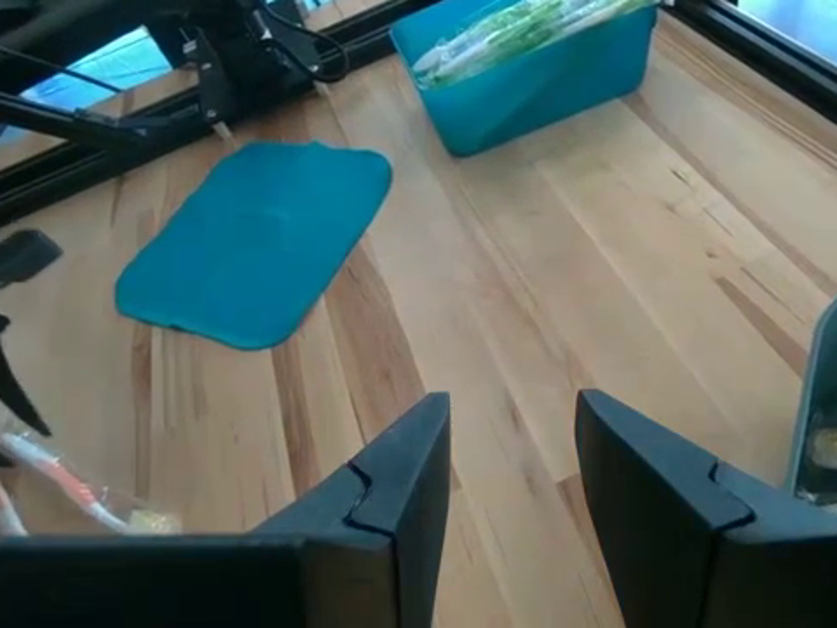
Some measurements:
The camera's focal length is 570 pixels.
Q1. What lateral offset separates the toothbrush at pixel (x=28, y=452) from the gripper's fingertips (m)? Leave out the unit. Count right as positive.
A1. -0.300

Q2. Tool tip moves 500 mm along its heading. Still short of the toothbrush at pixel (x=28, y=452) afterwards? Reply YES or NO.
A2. NO.

